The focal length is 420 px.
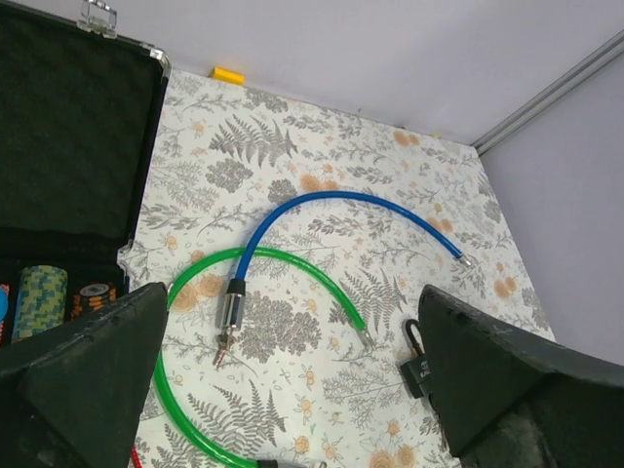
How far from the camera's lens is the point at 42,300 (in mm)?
367

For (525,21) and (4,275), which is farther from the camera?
(525,21)

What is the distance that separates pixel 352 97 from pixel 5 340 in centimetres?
66.3

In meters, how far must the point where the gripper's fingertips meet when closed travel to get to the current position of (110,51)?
0.284

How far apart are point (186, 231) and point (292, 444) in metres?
0.283

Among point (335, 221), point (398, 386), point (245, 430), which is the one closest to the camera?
point (245, 430)

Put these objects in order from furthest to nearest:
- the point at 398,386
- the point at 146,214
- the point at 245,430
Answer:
the point at 398,386
the point at 146,214
the point at 245,430

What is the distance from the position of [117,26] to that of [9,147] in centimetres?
31.5

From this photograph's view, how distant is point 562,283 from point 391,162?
0.426 metres

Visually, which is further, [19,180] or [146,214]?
[146,214]

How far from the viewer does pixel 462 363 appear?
10.7cm

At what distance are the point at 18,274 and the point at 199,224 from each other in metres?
0.211

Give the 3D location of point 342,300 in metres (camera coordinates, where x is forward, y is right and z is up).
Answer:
(0.591, 0.042, -0.094)

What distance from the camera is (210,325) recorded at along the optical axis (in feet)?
1.588

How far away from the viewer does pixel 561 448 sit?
6.9cm

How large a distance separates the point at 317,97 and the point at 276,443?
22.91 inches

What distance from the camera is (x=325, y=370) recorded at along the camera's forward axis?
1.755 ft

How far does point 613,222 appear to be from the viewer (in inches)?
31.16

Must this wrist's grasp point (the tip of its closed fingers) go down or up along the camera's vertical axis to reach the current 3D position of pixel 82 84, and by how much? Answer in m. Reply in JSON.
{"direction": "up", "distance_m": 0.143}

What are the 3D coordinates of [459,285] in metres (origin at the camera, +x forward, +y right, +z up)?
(0.754, 0.262, -0.091)

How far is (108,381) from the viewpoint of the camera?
10.0 cm

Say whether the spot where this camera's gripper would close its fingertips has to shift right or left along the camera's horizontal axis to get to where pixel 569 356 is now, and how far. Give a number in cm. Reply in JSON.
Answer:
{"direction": "right", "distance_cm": 5.9}

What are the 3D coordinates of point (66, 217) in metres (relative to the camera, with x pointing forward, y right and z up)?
(0.398, -0.239, 0.016)

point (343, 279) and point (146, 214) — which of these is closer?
point (146, 214)

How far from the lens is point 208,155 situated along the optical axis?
1.954 feet

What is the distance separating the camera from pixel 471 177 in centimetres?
94.4

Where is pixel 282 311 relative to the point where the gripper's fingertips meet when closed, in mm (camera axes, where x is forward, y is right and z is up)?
(394, -31, -80)
